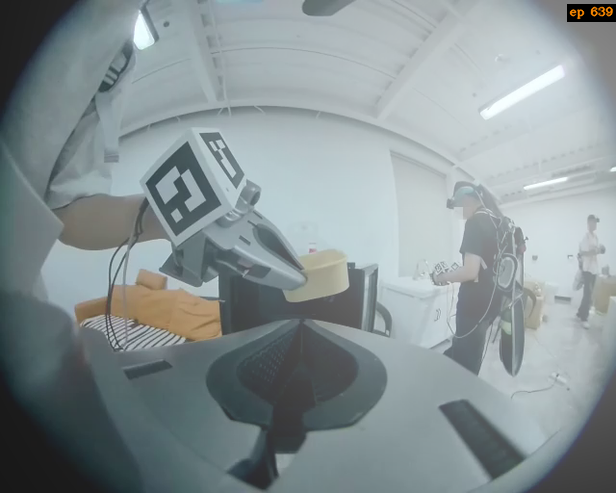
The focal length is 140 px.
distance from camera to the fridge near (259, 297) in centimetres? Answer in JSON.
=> {"result_cm": 40.5}
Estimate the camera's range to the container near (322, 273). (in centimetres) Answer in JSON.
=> {"result_cm": 19.7}
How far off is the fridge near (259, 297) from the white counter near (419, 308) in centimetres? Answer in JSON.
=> {"result_cm": 121.4}
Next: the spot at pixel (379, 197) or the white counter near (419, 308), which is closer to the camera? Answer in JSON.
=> {"result": "white counter near (419, 308)"}
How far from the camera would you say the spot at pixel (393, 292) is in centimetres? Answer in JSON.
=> {"result_cm": 122.9}
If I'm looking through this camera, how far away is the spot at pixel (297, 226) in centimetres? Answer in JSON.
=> {"result_cm": 109.7}
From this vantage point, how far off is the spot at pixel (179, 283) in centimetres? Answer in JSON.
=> {"result_cm": 109.4}
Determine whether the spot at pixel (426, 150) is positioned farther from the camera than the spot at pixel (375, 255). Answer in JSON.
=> {"result": true}
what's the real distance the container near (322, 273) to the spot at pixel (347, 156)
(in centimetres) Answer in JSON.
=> {"result_cm": 158.5}
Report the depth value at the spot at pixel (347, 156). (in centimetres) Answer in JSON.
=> {"result_cm": 136.8}
